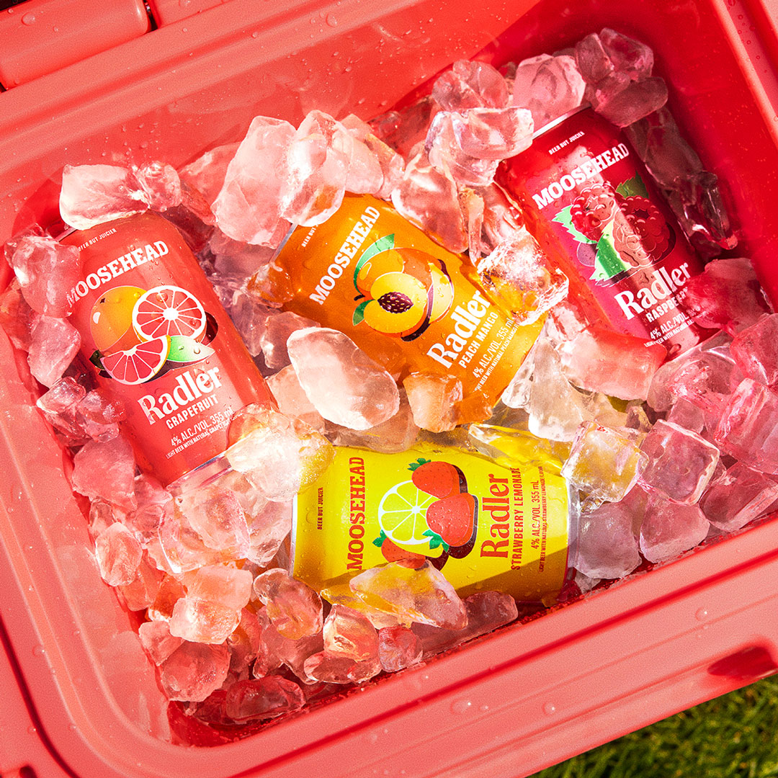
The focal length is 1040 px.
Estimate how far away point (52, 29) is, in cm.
43.2
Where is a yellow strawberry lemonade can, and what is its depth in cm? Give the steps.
Pixel: (436, 522)
Opposite edges: (294, 515), (570, 524)
Size in the image = √((570 - 294)² + (524 - 515)²) = 276 px
Real size ≈ 11.2 cm
Distance from the camera = focal length × real size / size in the image = 1040 × 11.2 / 276 = 42.2 cm
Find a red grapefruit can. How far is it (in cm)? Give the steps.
Pixel: (161, 343)
Opposite edges: (111, 222), (209, 460)
Size in the image = √((209 - 111)² + (460 - 222)²) = 257 px
Real size ≈ 10.1 cm
Distance from the camera = focal length × real size / size in the image = 1040 × 10.1 / 257 = 40.9 cm
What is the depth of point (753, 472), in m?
0.44
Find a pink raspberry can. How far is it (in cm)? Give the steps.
Pixel: (608, 230)
Opposite edges: (542, 129), (682, 351)
Size in the image = √((682 - 542)² + (351 - 129)²) = 262 px
Real size ≈ 11.3 cm
Distance from the camera = focal length × real size / size in the image = 1040 × 11.3 / 262 = 44.9 cm
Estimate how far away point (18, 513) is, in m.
0.41
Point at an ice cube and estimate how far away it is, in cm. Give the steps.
Pixel: (255, 183)
Opposite edges: (240, 239), (272, 119)
Size in the image = √((272 - 240)² + (239 - 119)²) = 124 px
Real size ≈ 5.2 cm
Distance from the camera = focal length × real size / size in the image = 1040 × 5.2 / 124 = 43.6 cm
